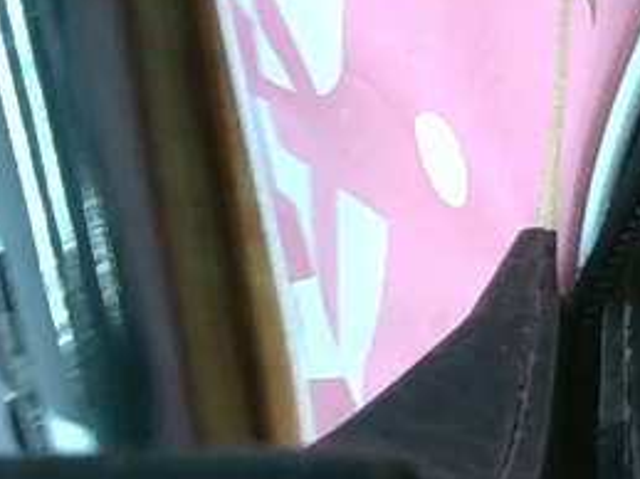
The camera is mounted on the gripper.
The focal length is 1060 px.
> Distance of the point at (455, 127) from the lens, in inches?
7.7
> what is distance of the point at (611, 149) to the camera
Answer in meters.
0.113
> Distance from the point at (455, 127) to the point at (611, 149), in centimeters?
8.4
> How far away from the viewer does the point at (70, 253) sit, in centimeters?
34.3
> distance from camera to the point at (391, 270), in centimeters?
23.4
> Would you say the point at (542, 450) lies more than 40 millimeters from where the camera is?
yes
